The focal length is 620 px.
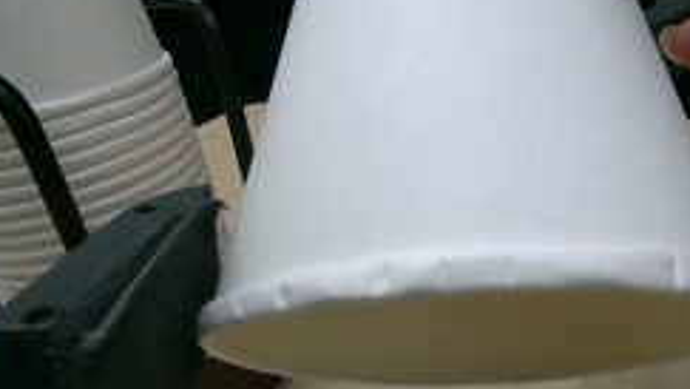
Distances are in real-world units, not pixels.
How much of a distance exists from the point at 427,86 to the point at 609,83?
2.1 cm

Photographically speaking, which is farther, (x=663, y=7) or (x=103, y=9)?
(x=103, y=9)

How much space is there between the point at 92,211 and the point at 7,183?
0.071 ft

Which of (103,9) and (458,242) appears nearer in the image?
(458,242)

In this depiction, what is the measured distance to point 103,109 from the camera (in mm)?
180

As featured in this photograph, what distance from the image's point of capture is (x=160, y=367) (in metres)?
0.080

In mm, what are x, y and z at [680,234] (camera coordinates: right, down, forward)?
(33, 4, 57)

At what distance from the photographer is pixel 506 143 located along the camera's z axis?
0.194 feet

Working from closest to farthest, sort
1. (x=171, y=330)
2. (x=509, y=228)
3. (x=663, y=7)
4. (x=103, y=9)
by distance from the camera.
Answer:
(x=509, y=228), (x=171, y=330), (x=663, y=7), (x=103, y=9)

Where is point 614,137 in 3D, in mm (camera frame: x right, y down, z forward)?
(28, -6, 61)

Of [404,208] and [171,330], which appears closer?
[404,208]

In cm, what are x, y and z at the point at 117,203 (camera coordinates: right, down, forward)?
(-6.4, 0.2, 18.9)

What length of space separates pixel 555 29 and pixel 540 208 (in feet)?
0.076

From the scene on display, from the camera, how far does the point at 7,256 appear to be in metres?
0.191

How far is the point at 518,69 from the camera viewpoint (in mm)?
63

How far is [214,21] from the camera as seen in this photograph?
20.2cm

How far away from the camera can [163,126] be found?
0.641ft

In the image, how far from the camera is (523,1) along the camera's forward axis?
68 millimetres

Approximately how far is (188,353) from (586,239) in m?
0.056

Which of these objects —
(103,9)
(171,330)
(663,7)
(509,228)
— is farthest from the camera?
(103,9)

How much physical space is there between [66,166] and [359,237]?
141 mm

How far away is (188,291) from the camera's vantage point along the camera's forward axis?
86 mm
